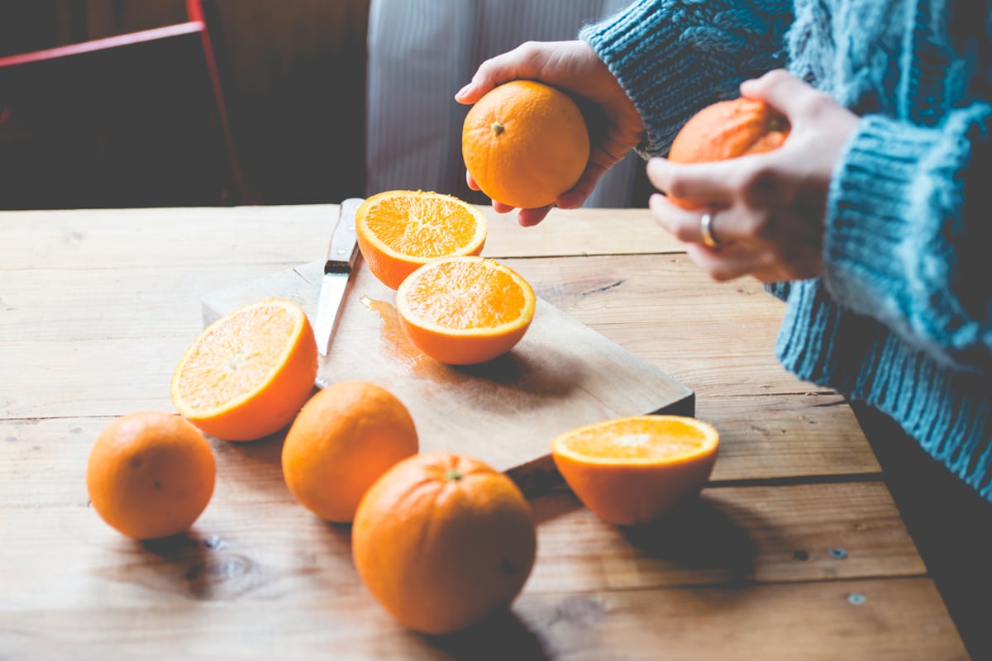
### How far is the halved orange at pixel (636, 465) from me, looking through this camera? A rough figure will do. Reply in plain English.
From the lens, the halved orange at pixel (636, 465) is about 0.63 m away.

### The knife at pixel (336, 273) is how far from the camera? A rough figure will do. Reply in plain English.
From the lens, the knife at pixel (336, 273) is about 0.84 m away.

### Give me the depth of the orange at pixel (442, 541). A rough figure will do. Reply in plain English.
The camera is separated from the orange at pixel (442, 541) by 0.57 m.

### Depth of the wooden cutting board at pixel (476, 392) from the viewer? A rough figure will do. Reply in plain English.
The camera sees the wooden cutting board at pixel (476, 392) at a depth of 0.74 m.

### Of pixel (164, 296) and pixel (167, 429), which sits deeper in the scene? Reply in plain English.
Looking at pixel (164, 296) and pixel (167, 429), the one further back is pixel (164, 296).

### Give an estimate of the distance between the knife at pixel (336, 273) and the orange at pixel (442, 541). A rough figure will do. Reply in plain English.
The segment joining the knife at pixel (336, 273) and the orange at pixel (442, 541) has a length of 0.31 m.

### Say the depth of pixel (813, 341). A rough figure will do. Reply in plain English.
Judging by eye, pixel (813, 341) is 0.67 m from the camera.

